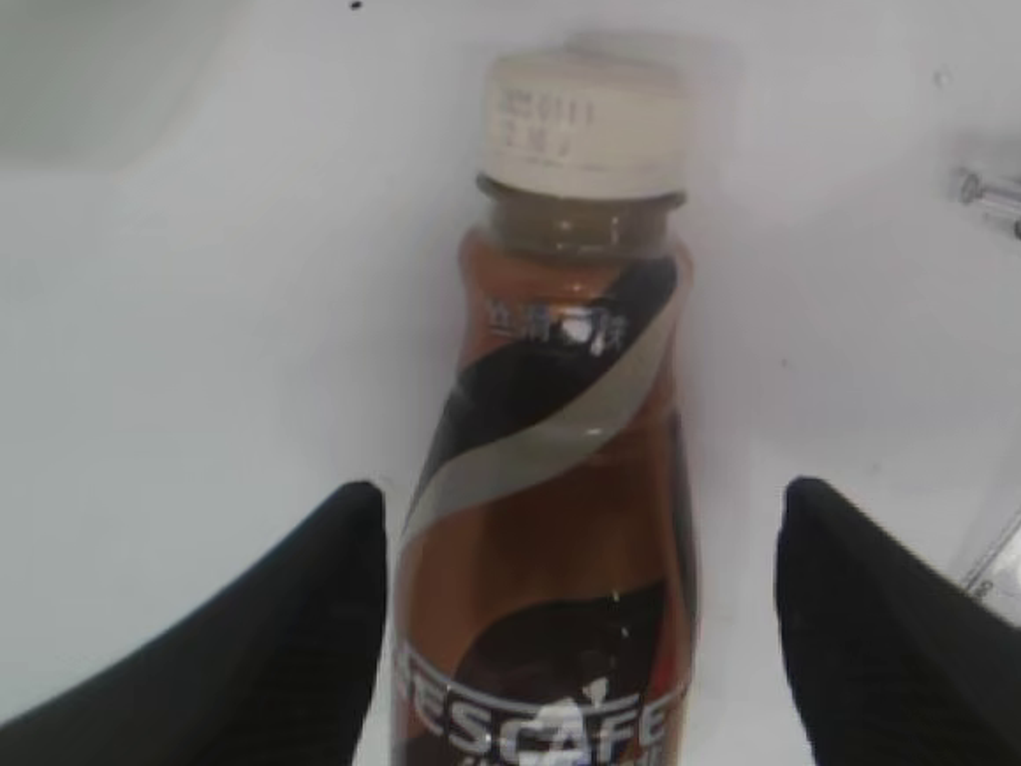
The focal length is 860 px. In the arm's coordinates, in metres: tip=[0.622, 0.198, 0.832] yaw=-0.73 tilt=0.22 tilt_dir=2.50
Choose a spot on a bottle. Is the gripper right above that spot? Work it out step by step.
Bottle: pixel (546, 581)
Going straight down, the gripper lands at: (600, 490)
Offset right in the image ≈ -0.007 m
Offset up in the image ≈ -0.014 m
Image right, in the arm's axes = (cos(yaw), sin(yaw)) = (cos(-0.73), sin(-0.73)) = (0.745, -0.667)
Image up, in the arm's axes = (-sin(yaw), cos(yaw)) = (0.667, 0.745)
Move = offset right × image right + offset up × image up = -0.007 × (0.745, -0.667) + (-0.014) × (0.667, 0.745) = (-0.015, -0.006) m
Goal = tip + move = (0.622, 0.198) + (-0.015, -0.006) = (0.607, 0.192) m
Length of the move = √((-0.015)² + (-0.006)²) = 0.016 m
Lined up (within 0.02 m)? 0.016 < 0.02, so yes
